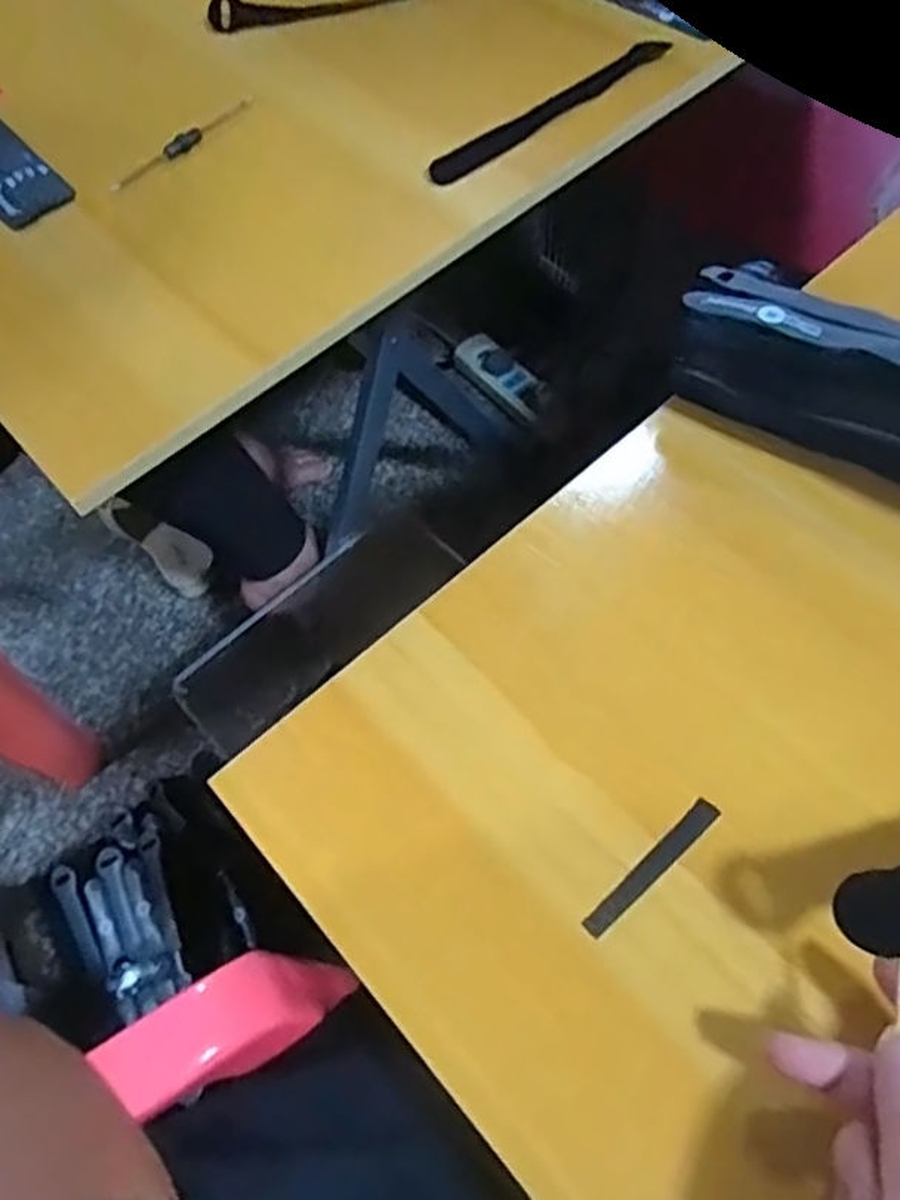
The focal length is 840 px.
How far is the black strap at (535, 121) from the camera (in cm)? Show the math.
Edges: (429, 180), (670, 42)
Actual span ~ 18.7 cm
Apparent span = sqrt((670 - 429)**2 + (180 - 42)**2) = 278 px
Distance from the camera = focal length * actual span / apparent span = 840 * 18.7 / 278 = 56.5 cm
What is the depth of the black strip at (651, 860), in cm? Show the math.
Edges: (713, 804), (588, 933)
Actual span ~ 7.2 cm
Apparent span = sqrt((713 - 588)**2 + (933 - 804)**2) = 180 px
Distance from the camera = focal length * actual span / apparent span = 840 * 7.2 / 180 = 33.6 cm
